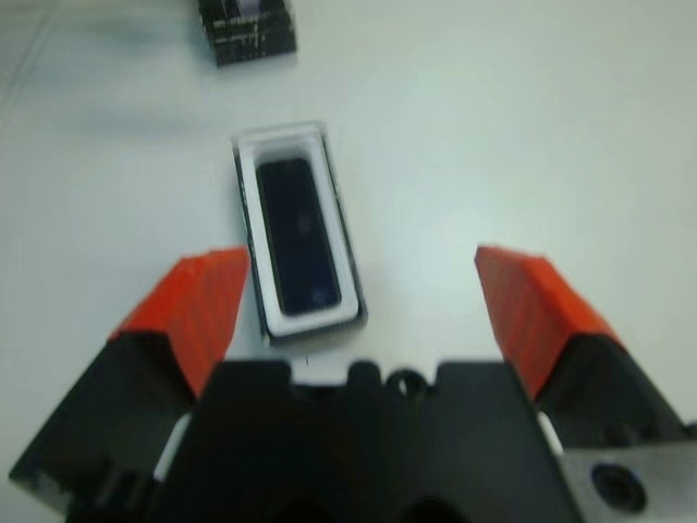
Query: Tell me the distance from the viewpoint to the point at column 147, row 444.
A) 6.9cm
B) 11.4cm
Result: A
Query: Which lies at the greater depth: the point at column 309, row 143 or the point at column 362, row 102?
A) the point at column 309, row 143
B) the point at column 362, row 102
Result: B
Query: how far the point at column 309, row 143 from the point at column 147, row 444
A) 8.7cm
B) 24.9cm
C) 14.7cm
Result: C
